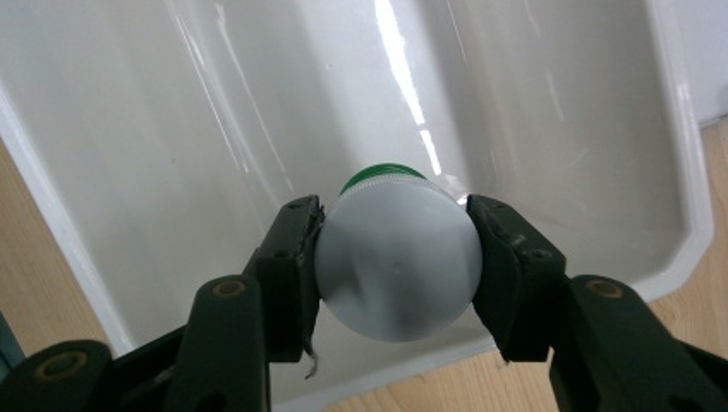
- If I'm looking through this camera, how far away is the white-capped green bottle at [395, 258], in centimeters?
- about 8.6 centimeters
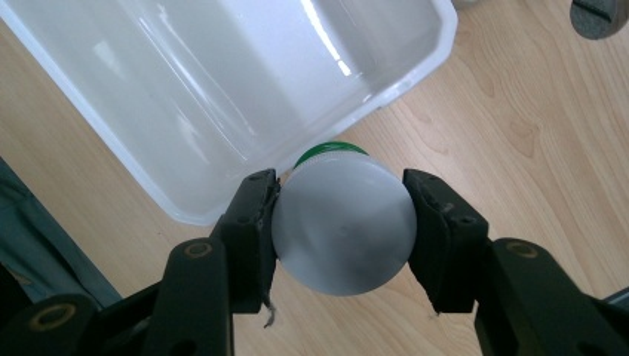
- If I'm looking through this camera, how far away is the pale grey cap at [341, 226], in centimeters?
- about 8.7 centimeters
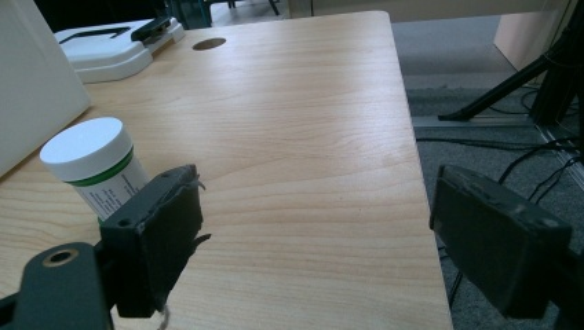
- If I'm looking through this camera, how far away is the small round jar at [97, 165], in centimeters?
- about 14.3 centimeters
